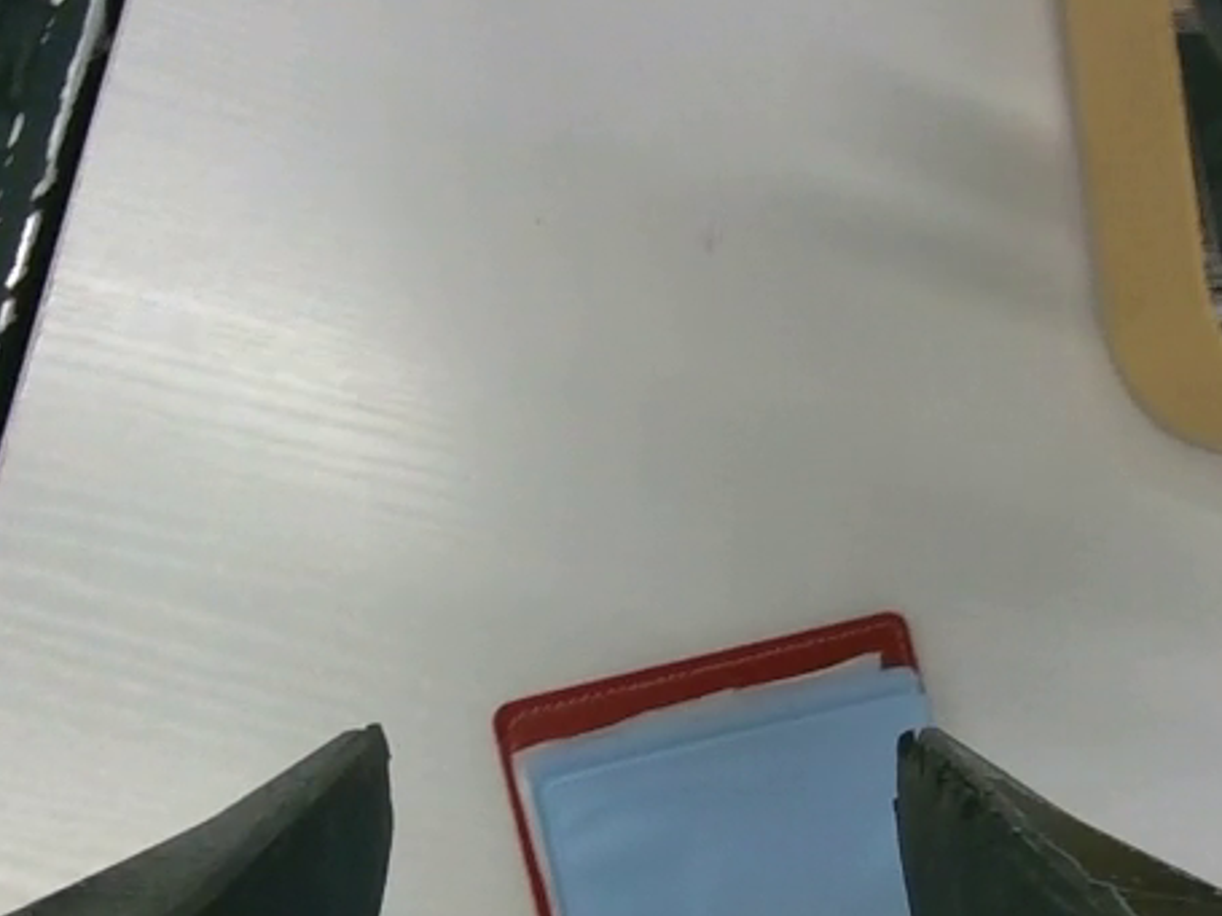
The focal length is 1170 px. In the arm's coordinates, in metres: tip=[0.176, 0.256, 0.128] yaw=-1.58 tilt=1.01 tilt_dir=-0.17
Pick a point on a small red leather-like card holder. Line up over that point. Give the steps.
Small red leather-like card holder: at (729, 858)
Where the gripper would land: (521, 743)
Gap right in the picture ≈ 0.047 m
Gap up in the picture ≈ -0.027 m
Picture right, in the arm's axes = (cos(yaw), sin(yaw)) = (cos(-1.58), sin(-1.58)) = (-0.009, -1.000)
Picture up, in the arm's axes = (-sin(yaw), cos(yaw)) = (1.000, -0.009)
Move = gap right · picture right + gap up · picture up = 0.047 · (-0.009, -1.000) + (-0.027) · (1.000, -0.009) = (-0.027, -0.047) m
Goal = tip + move = (0.176, 0.256) + (-0.027, -0.047) = (0.149, 0.209) m
Distance to move = √((-0.027)² + (-0.047)²) = 0.054 m
Lined up to begin with (within 0.02 m)? 0.054 ≥ 0.02, so no
